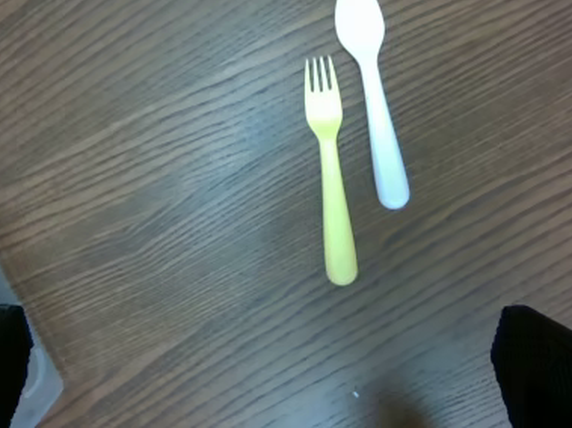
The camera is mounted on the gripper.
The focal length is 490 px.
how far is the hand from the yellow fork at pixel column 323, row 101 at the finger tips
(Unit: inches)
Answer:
10.5 inches
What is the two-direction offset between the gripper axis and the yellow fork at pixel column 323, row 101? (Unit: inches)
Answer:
Right: 1.9 inches, down: 1.5 inches
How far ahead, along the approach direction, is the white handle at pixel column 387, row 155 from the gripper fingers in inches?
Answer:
9.4 inches
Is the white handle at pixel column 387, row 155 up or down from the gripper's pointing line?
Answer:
Down
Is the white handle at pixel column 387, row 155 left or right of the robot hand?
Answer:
Right
